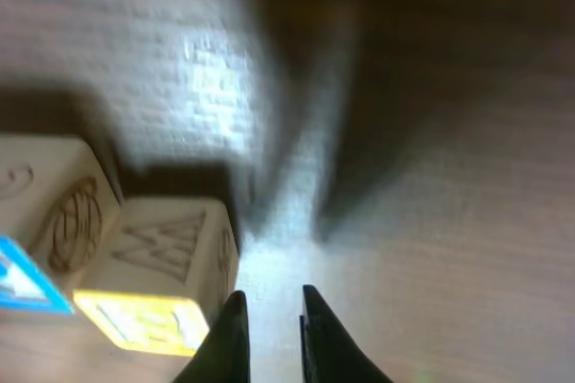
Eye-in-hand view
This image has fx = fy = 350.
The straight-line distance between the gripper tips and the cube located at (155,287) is 34mm.
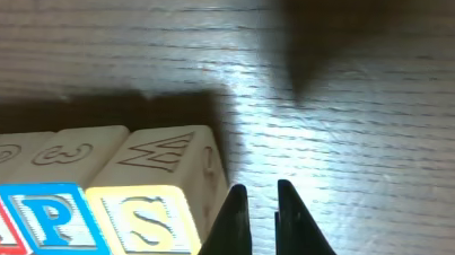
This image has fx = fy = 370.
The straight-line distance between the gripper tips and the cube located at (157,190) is 26mm.
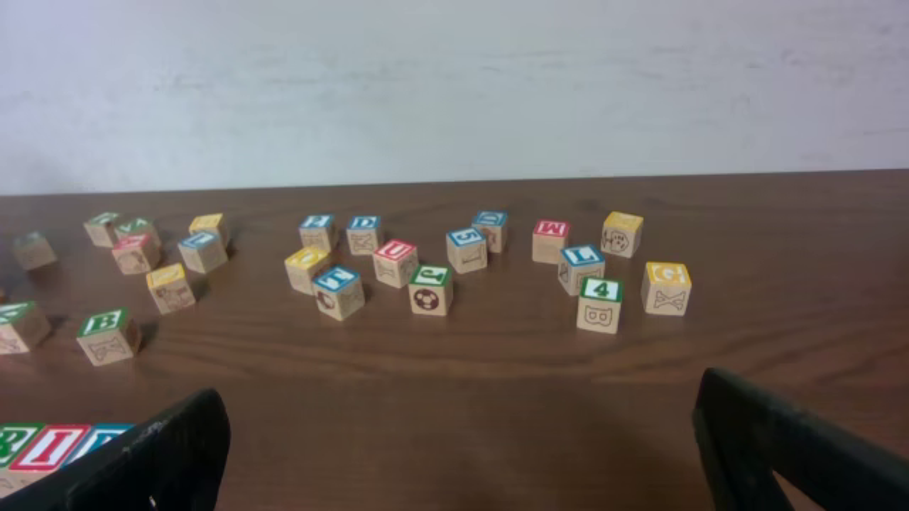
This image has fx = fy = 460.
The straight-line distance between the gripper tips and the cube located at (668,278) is 309mm.
